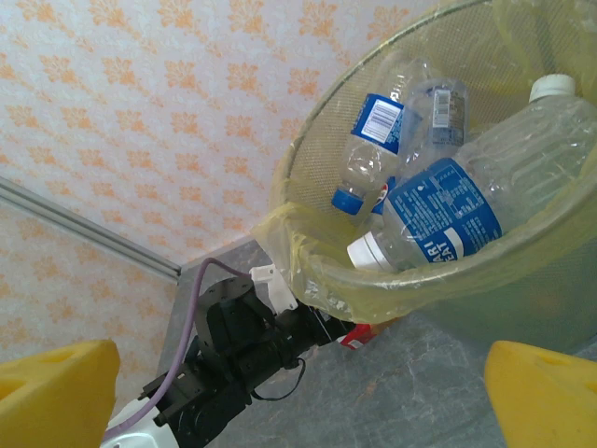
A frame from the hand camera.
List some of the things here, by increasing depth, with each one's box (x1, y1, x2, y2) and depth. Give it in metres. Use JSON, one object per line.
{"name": "clear plastic bottle", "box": [348, 75, 597, 272], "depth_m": 0.207}
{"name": "mesh trash can", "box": [254, 0, 597, 351], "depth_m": 0.237}
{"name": "clear plastic bottle", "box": [398, 78, 469, 181], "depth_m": 0.282}
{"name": "clear plastic bottle", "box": [332, 50, 432, 215], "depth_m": 0.340}

